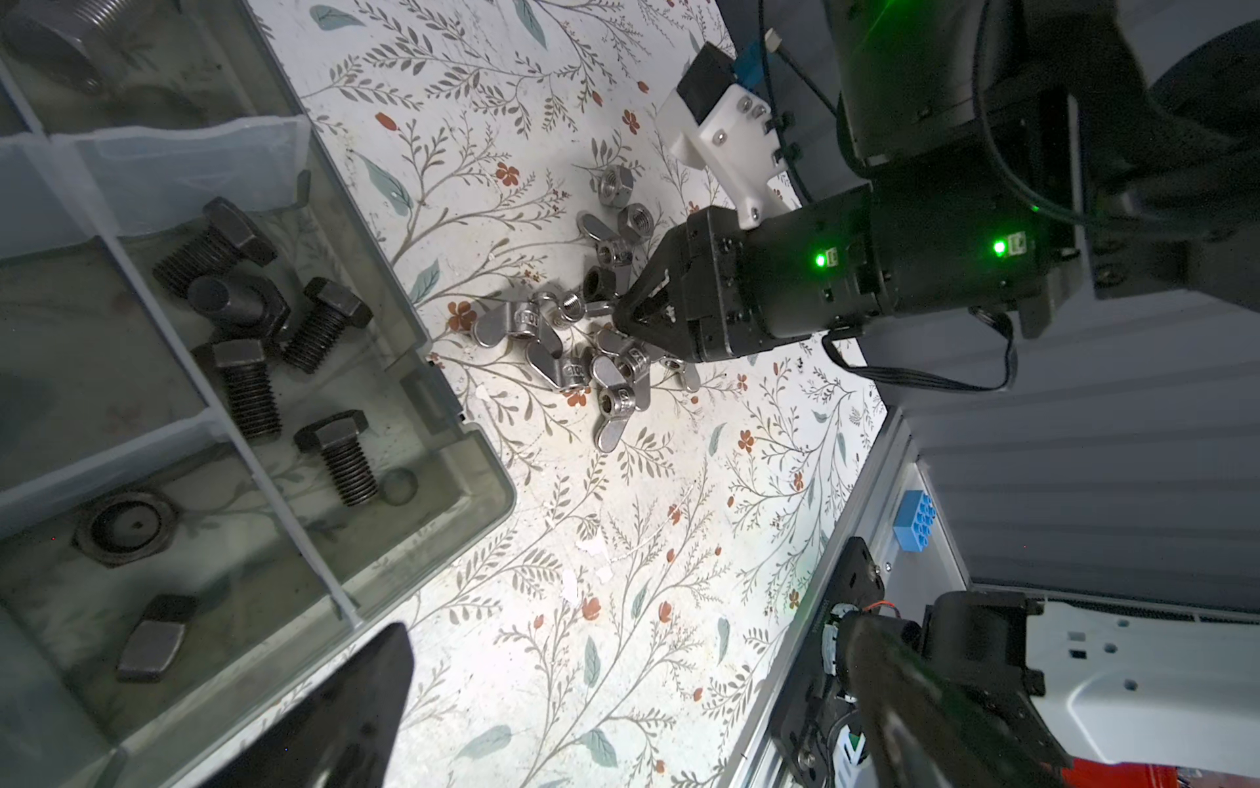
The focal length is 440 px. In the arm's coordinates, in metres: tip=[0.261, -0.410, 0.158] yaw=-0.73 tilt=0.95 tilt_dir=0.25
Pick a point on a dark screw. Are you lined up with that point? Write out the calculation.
Dark screw: at (330, 436)
Where the gripper would land if lowered vertically: (434, 588)
Gap right in the picture ≈ -0.051 m
Gap up in the picture ≈ 0.057 m
Picture right, in the arm's axes = (cos(yaw), sin(yaw)) = (cos(-0.73), sin(-0.73)) = (0.745, -0.667)
Picture up, in the arm's axes = (-sin(yaw), cos(yaw)) = (0.667, 0.745)
Move = gap right × picture right + gap up × picture up = -0.051 × (0.745, -0.667) + 0.057 × (0.667, 0.745) = (0.000, 0.076) m
Goal = tip + move = (0.261, -0.410) + (0.000, 0.076) = (0.261, -0.334) m
Length of the move = √(0.000² + 0.076²) = 0.076 m
Lined up (within 0.02 m)? 0.076 ≥ 0.02, so no
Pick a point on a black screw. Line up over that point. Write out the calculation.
Black screw: at (238, 354)
Where the gripper would land if lowered vertically: (434, 588)
Gap right in the picture ≈ -0.082 m
Gap up in the picture ≈ 0.080 m
Picture right, in the arm's axes = (cos(yaw), sin(yaw)) = (cos(-0.73), sin(-0.73)) = (0.745, -0.667)
Picture up, in the arm's axes = (-sin(yaw), cos(yaw)) = (0.667, 0.745)
Move = gap right × picture right + gap up × picture up = -0.082 × (0.745, -0.667) + 0.080 × (0.667, 0.745) = (-0.008, 0.114) m
Goal = tip + move = (0.261, -0.410) + (-0.008, 0.114) = (0.253, -0.296) m
Length of the move = √((-0.008)² + 0.114²) = 0.114 m
Lined up before the move (within 0.02 m)? 0.114 ≥ 0.02, so no
